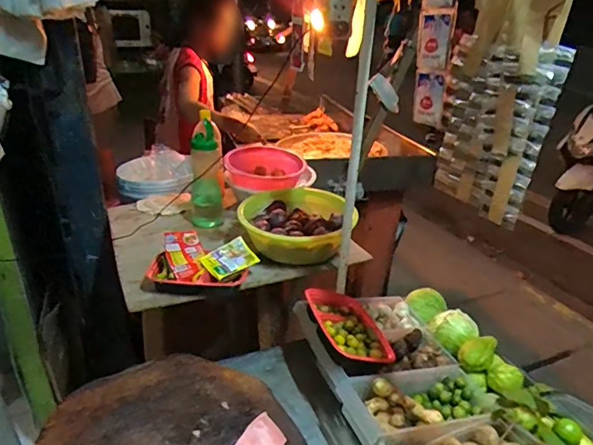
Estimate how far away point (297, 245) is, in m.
1.177
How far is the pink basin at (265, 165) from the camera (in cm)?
143.3
